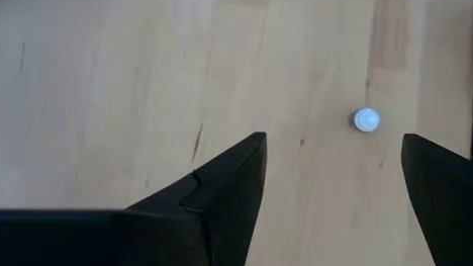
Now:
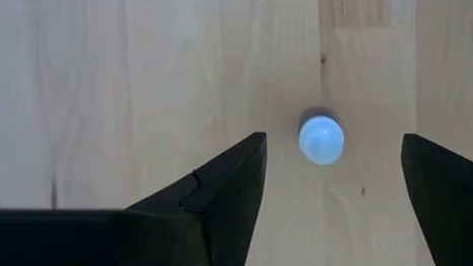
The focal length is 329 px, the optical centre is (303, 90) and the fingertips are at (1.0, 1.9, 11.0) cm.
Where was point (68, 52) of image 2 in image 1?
[224, 61]
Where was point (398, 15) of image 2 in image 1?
[412, 65]
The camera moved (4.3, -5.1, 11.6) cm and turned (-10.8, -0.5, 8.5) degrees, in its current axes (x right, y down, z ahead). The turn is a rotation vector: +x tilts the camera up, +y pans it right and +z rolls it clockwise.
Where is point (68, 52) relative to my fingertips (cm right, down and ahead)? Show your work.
Match in image 1: (224, 61)
Lens distortion: small
With the camera's turn undone = (224, 61) rotated by (10.8, 0.5, -8.5) degrees = (216, 9)
Disparity in x = 216 − 68 = 148 px
Pixels from centre = 216 − 303 = -87 px
Depth = (focal length × move right − pixels from centre × move ahead) ÷ disparity = (329 × 4.3 − (-87) × 11.6) ÷ 148 = (1414.7 − (-1009.2)) ÷ 148 = 2423.9 ÷ 148 = 16.4 cm
Right of the camera ≈ -11.9 cm
Down from the camera ≈ -1.9 cm
Offset = (right, down, depth) − fingertips = (-11.9, -1.9, 16.4) − (1.0, 1.9, 11.0) = (-12.9, -3.8, 5.4) cm
Is that point where the fingertips would close? no
